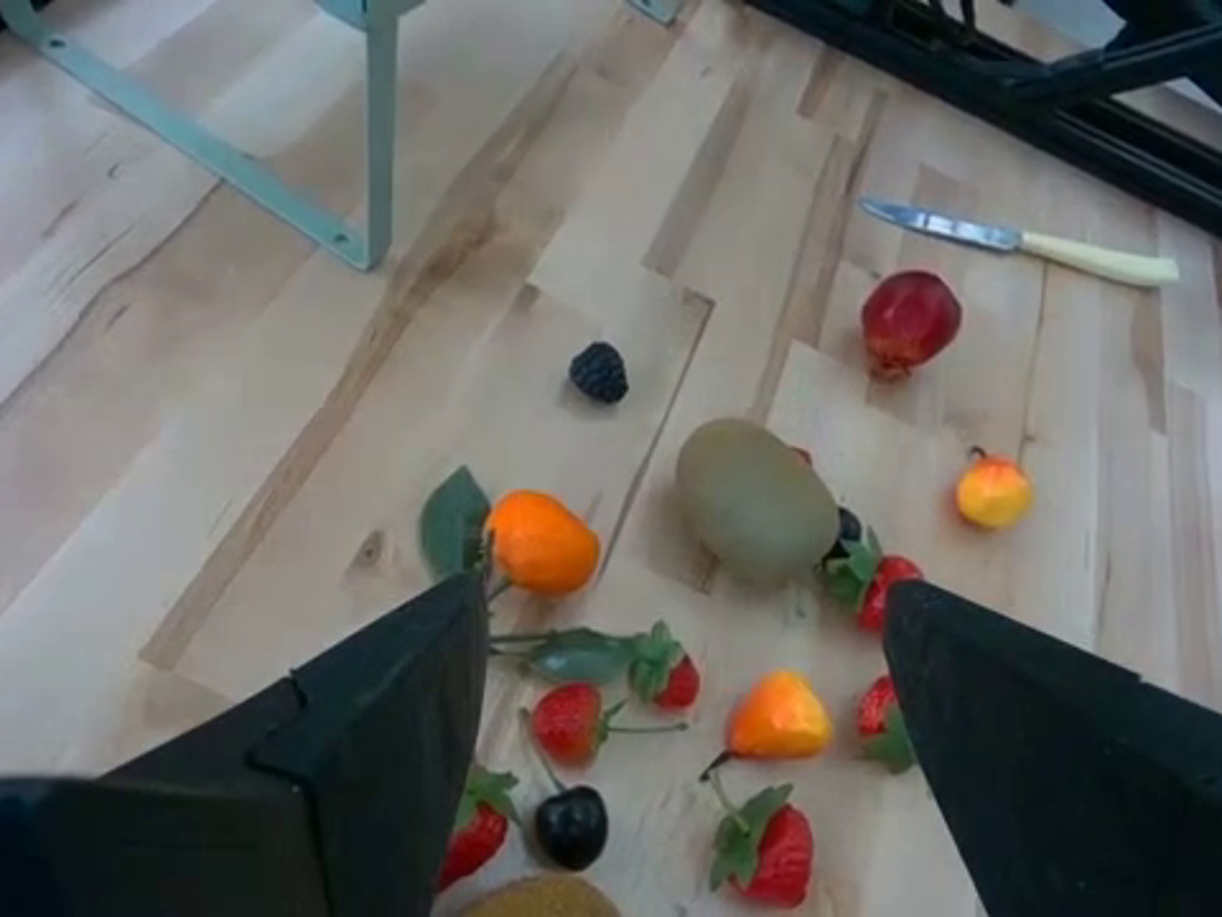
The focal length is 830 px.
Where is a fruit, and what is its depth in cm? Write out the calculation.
Position in the image: (910, 306)
Opposite edges: (866, 346), (949, 291)
Size in pixels = sqrt((949 - 866)**2 + (346 - 291)**2) = 100 px
Real size ~ 4.7 cm
Depth = focal length * real size / size in pixels = 830 * 4.7 / 100 = 39.0 cm
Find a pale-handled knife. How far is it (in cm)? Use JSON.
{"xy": [1131, 268], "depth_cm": 51.4}
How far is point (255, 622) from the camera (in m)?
0.283
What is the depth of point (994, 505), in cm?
37.4
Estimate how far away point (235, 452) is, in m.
0.311
